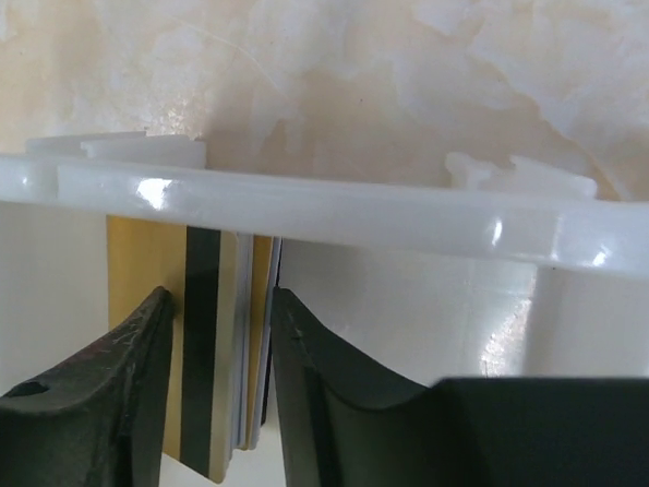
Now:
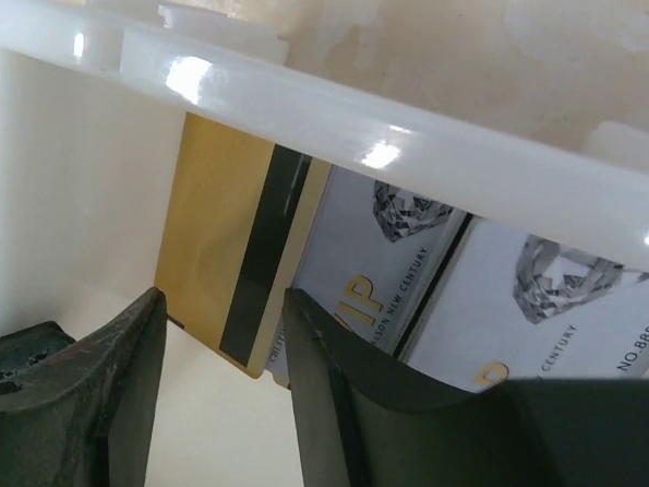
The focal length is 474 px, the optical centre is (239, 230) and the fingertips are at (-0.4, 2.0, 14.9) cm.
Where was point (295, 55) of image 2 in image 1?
[233, 149]
